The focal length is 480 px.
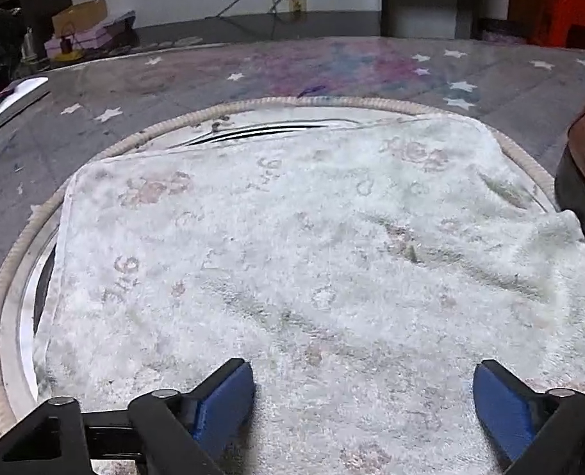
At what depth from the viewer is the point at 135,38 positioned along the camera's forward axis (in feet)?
6.848

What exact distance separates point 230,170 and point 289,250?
0.276 feet

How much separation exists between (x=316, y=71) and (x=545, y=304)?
29.9 cm

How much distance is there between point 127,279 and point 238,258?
0.052 metres

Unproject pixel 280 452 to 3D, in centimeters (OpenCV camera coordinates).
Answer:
(-0.5, 6.6, 13.7)

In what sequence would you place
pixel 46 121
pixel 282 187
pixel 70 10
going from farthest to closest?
pixel 70 10
pixel 46 121
pixel 282 187

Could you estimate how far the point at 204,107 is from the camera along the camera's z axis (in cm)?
35.9

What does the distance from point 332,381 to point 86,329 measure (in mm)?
104

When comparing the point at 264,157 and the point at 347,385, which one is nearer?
the point at 347,385

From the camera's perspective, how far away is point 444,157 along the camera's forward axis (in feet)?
0.878

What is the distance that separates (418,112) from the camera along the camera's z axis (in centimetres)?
32.0

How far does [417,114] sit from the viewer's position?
1.047ft

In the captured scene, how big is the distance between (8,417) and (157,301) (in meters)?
0.081

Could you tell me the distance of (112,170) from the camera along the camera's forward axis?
0.956 feet

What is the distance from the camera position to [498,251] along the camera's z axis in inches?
7.81

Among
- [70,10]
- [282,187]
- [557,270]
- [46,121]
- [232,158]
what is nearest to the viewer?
[557,270]

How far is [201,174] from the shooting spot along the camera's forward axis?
0.276 m

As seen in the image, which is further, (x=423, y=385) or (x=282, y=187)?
(x=282, y=187)

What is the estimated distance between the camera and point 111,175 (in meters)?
0.286

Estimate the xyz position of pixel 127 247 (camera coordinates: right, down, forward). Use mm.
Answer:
(-82, 4, 228)

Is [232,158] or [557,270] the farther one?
[232,158]

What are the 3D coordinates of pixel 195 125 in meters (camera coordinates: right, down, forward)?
(-0.071, -0.080, 0.334)

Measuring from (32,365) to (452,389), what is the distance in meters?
0.163
